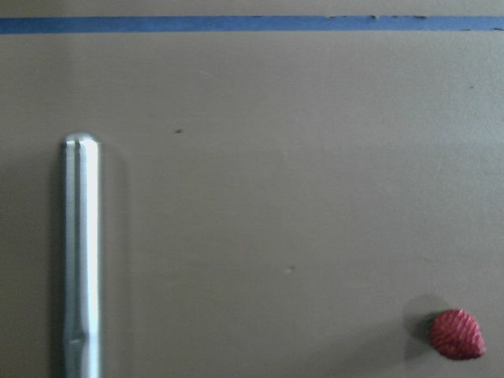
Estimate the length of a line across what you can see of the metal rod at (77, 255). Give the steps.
Real size ≈ 2.0 cm
Endpoints: (65, 255), (100, 255)
Size in the image = 100 − 65 = 35 px
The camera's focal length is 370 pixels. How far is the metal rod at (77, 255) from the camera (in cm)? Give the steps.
Distance = focal length × real size / size in the image = 370 × 2.0 / 35 = 21.1 cm
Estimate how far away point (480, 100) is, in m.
0.249
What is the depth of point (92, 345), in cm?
21.1
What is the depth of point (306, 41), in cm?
23.8
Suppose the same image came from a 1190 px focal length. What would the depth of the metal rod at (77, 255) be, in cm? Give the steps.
Distance = focal length × real size / size in the image = 1190 × 2.0 / 35 = 68.0 cm
